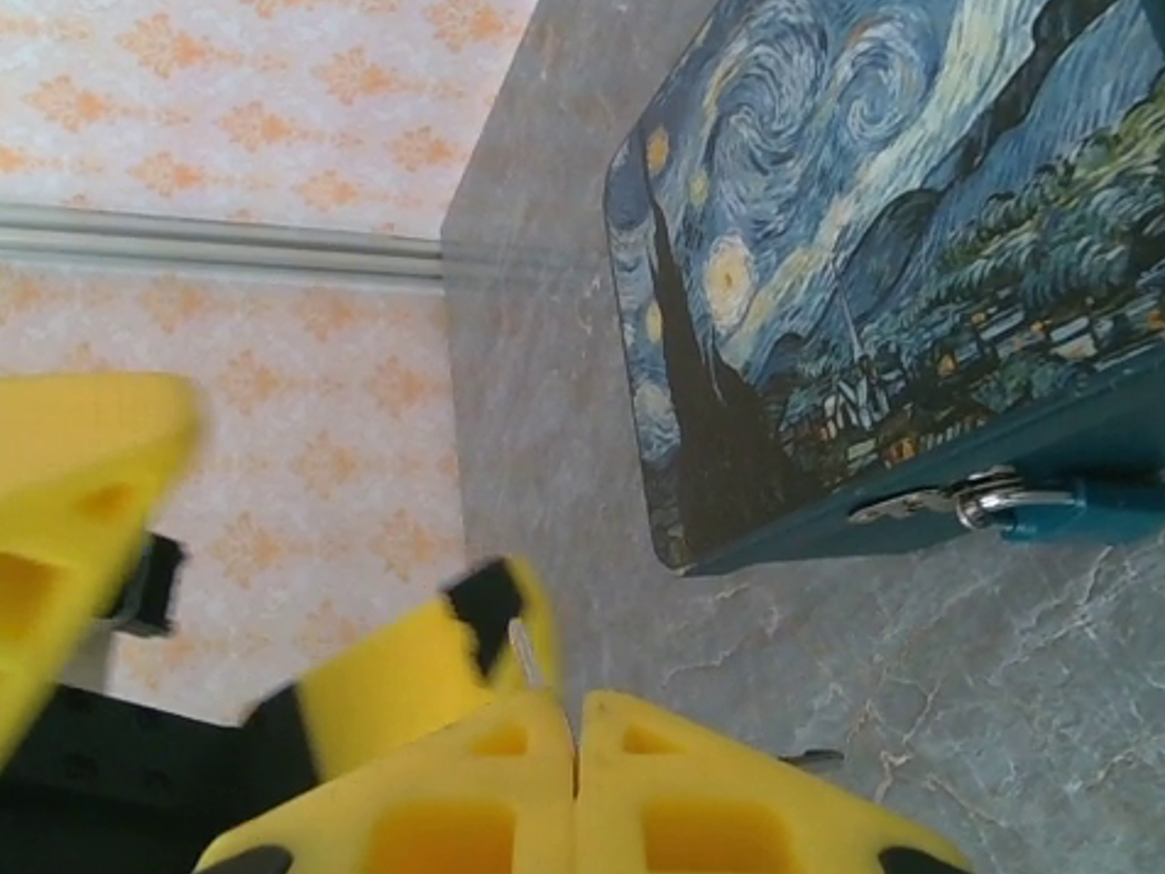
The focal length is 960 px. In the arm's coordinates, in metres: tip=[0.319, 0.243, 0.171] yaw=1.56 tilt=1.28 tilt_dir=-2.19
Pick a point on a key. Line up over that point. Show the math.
Key: at (524, 647)
Where the gripper would land: right of the picture
Error right in the picture ≈ -0.064 m
Error up in the picture ≈ -0.001 m
Picture right, in the arm's axes = (cos(yaw), sin(yaw)) = (cos(1.56), sin(1.56)) = (0.011, 1.000)
Picture up, in the arm's axes = (-sin(yaw), cos(yaw)) = (-1.000, 0.011)
Move = error right × picture right + error up × picture up = -0.064 × (0.011, 1.000) + (-0.001) × (-1.000, 0.011) = (0.000, -0.064) m
Goal = tip + move = (0.319, 0.243) + (0.000, -0.064) = (0.319, 0.179) m
Length of the move = √(0.000² + (-0.064)²) = 0.064 m
Already lined up (within 0.02 m)? 0.064 ≥ 0.02, so no
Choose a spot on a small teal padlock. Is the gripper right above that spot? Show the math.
Small teal padlock: at (1078, 510)
Where the gripper would land: right of the picture
Error right in the picture ≈ -0.059 m
Error up in the picture ≈ 0.020 m
Picture right, in the arm's axes = (cos(yaw), sin(yaw)) = (cos(1.56), sin(1.56)) = (0.011, 1.000)
Picture up, in the arm's axes = (-sin(yaw), cos(yaw)) = (-1.000, 0.011)
Move = error right × picture right + error up × picture up = -0.059 × (0.011, 1.000) + 0.020 × (-1.000, 0.011) = (-0.021, -0.059) m
Goal = tip + move = (0.319, 0.243) + (-0.021, -0.059) = (0.298, 0.184) m
Length of the move = √((-0.021)² + (-0.059)²) = 0.063 m
Lined up (within 0.02 m)? 0.063 ≥ 0.02, so no
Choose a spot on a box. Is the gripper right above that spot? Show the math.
Box: at (941, 170)
Where the gripper would land: right of the picture
Error right in the picture ≈ -0.036 m
Error up in the picture ≈ 0.079 m
Picture right, in the arm's axes = (cos(yaw), sin(yaw)) = (cos(1.56), sin(1.56)) = (0.011, 1.000)
Picture up, in the arm's axes = (-sin(yaw), cos(yaw)) = (-1.000, 0.011)
Move = error right × picture right + error up × picture up = -0.036 × (0.011, 1.000) + 0.079 × (-1.000, 0.011) = (-0.079, -0.035) m
Goal = tip + move = (0.319, 0.243) + (-0.079, -0.035) = (0.240, 0.208) m
Length of the move = √((-0.079)² + (-0.035)²) = 0.086 m
Lined up (within 0.02 m)? 0.086 ≥ 0.02, so no
